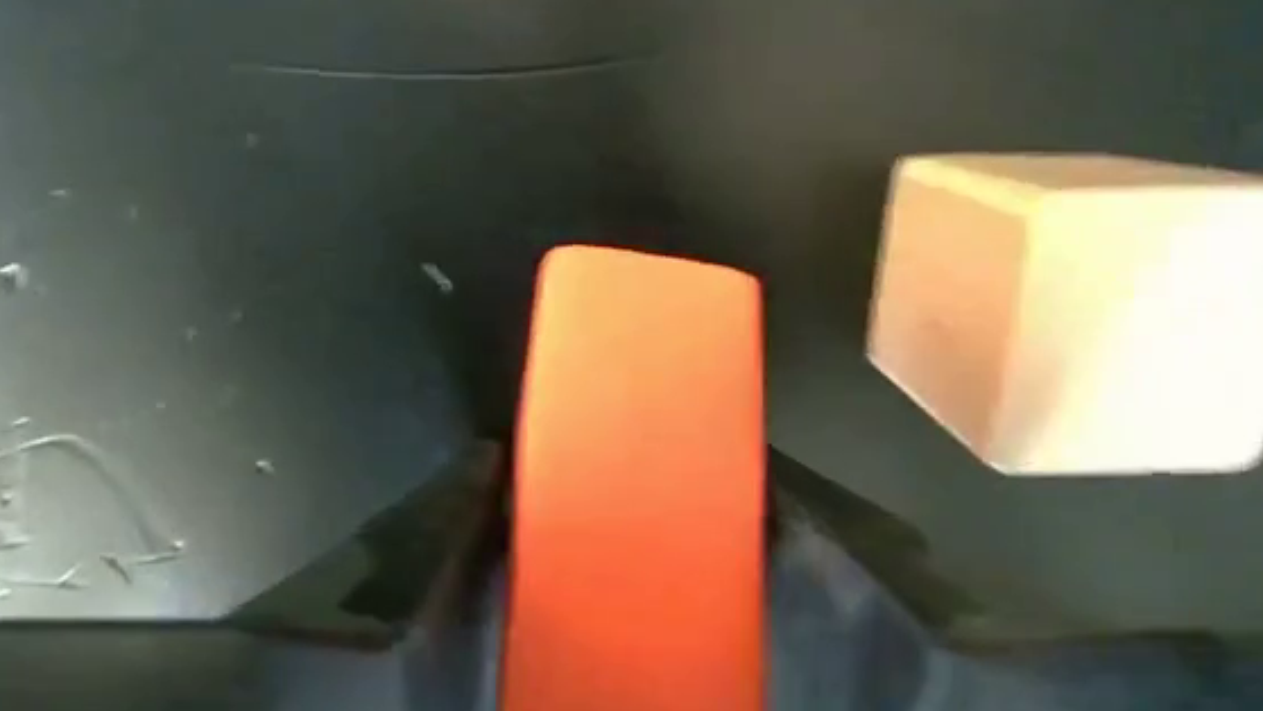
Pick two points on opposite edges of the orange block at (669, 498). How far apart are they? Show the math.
True size ≈ 2.9 cm
Edges: (514, 498), (766, 498)
Apparent size = 766 − 514 = 252 px
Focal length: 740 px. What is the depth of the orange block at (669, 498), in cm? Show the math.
Depth = focal length × true size ÷ apparent size = 740 × 2.9 ÷ 252 = 8.5 cm
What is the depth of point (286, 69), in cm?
8.8
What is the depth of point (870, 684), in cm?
6.8
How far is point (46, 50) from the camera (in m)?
0.09
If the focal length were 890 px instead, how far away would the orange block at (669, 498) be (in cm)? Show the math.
Depth = focal length × true size ÷ apparent size = 890 × 2.9 ÷ 252 = 10.2 cm
